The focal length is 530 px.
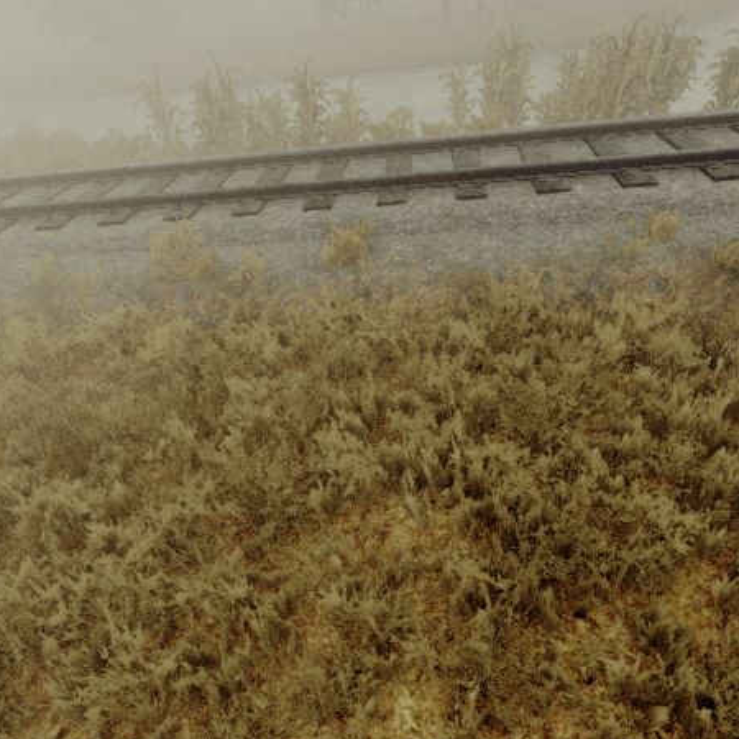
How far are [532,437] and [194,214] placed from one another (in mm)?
5578

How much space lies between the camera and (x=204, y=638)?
129 inches

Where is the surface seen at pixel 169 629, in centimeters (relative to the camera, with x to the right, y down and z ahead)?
(-124, 162, 326)

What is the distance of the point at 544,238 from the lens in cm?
586

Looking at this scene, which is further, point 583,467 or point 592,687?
point 583,467

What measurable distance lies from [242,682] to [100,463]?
2.42 m

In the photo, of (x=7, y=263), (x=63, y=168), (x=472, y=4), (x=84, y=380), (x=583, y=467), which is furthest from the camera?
(x=472, y=4)

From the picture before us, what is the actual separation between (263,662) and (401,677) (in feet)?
2.66

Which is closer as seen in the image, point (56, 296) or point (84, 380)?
point (84, 380)

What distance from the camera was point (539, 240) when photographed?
5844 mm

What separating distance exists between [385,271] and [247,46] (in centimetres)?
2453

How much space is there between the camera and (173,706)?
9.77 feet

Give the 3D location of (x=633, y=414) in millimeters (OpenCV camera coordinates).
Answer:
(2073, 353, 4186)

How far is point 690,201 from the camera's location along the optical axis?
6014 mm

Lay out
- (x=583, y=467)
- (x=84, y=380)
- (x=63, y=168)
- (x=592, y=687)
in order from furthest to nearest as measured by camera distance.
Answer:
(x=63, y=168) → (x=84, y=380) → (x=583, y=467) → (x=592, y=687)

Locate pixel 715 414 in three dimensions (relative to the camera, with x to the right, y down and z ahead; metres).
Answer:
(2.45, 0.32, 3.79)

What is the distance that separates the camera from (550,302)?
5213mm

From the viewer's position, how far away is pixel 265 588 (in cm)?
349

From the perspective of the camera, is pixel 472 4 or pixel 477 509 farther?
pixel 472 4

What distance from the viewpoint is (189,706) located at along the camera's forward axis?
113 inches

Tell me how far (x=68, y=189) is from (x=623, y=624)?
10.1 m

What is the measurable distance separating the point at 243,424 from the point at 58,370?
8.85ft

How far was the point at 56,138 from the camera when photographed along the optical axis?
12.6m
